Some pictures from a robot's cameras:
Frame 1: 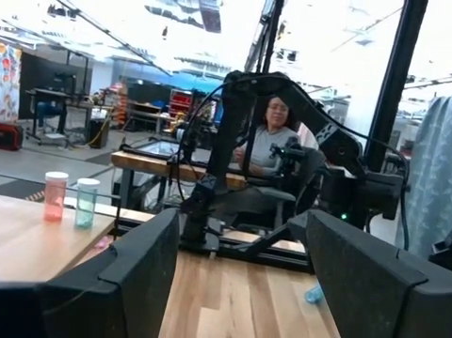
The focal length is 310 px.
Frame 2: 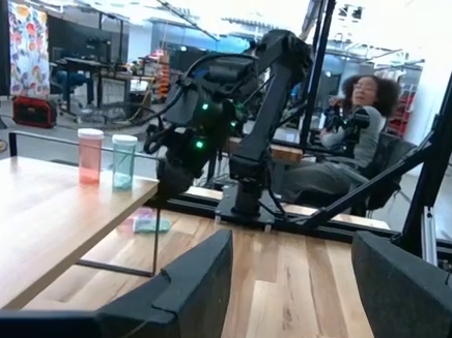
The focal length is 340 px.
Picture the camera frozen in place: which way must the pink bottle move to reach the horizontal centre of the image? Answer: right
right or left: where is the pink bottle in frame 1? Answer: left
